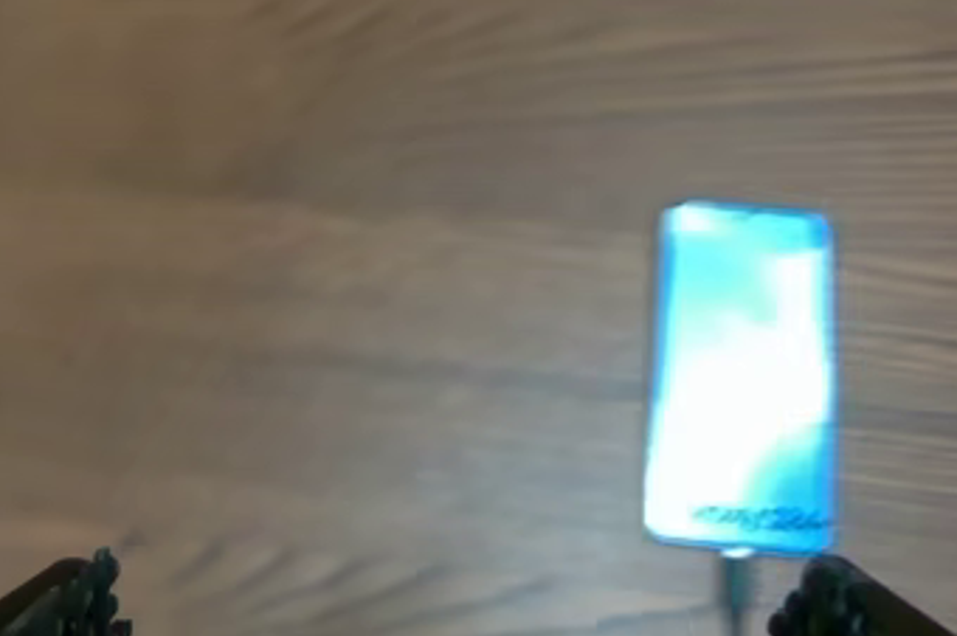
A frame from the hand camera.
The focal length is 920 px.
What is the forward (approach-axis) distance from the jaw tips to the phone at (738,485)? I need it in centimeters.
24.8

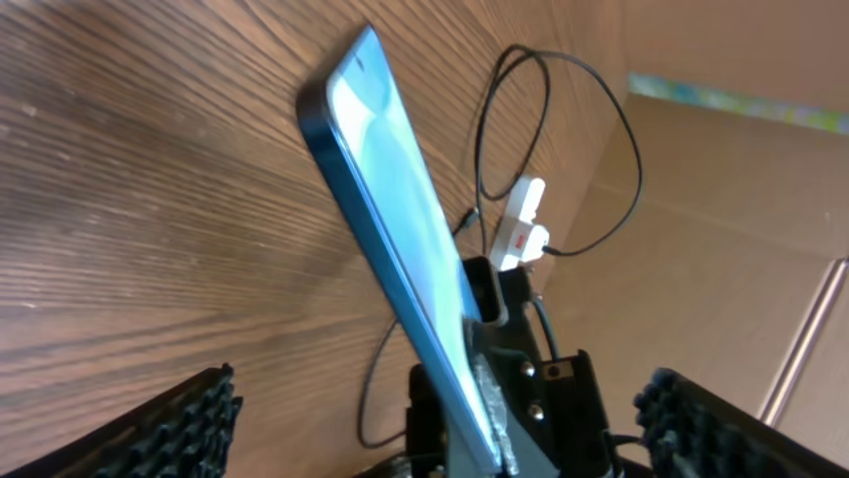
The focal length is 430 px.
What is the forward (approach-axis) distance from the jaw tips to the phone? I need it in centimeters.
2.6

